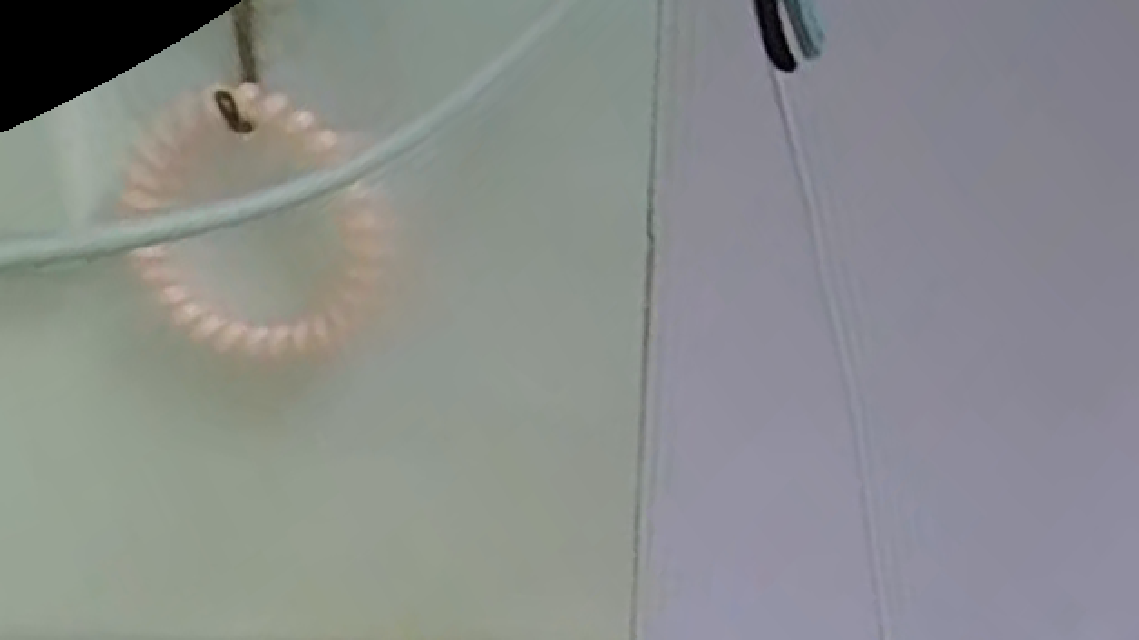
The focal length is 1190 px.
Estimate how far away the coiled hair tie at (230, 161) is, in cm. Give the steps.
Edges: (119, 215), (389, 215)
Real size ≈ 5.9 cm
Size in the image = 389 − 119 = 270 px
Depth = focal length × real size ÷ size in the image = 1190 × 5.9 ÷ 270 = 26.0 cm
